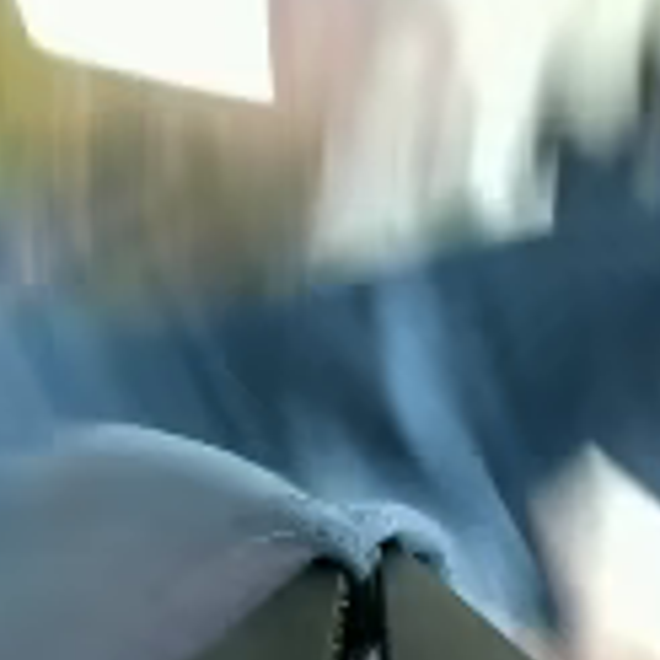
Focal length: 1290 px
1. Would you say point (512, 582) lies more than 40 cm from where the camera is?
yep
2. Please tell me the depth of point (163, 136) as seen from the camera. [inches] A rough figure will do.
~30 in
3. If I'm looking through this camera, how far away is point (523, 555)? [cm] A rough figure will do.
~86 cm
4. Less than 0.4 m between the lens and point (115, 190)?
nope
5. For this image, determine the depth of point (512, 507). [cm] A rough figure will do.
~87 cm
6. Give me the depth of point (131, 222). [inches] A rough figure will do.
~29 in
